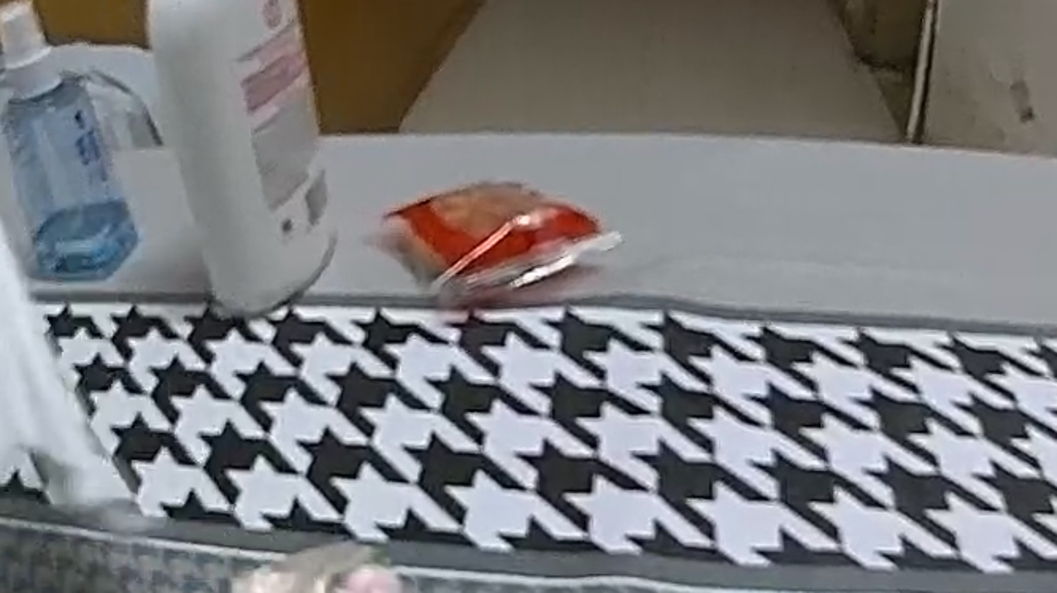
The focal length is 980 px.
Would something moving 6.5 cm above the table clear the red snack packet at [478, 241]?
yes
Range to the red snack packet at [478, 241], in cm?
35.7 cm
